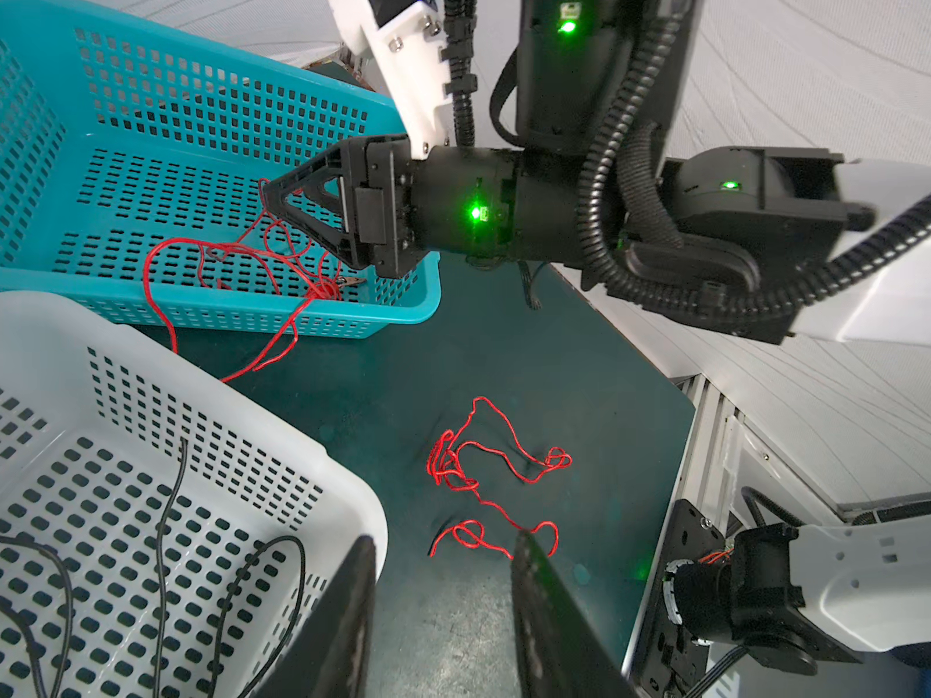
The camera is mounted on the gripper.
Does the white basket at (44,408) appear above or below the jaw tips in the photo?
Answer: Above
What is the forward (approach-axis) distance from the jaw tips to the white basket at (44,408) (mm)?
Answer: 145 millimetres
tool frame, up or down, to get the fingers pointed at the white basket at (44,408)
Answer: Down
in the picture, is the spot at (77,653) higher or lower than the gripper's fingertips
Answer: Lower
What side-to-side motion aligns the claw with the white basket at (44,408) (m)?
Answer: Left: 0.259 metres
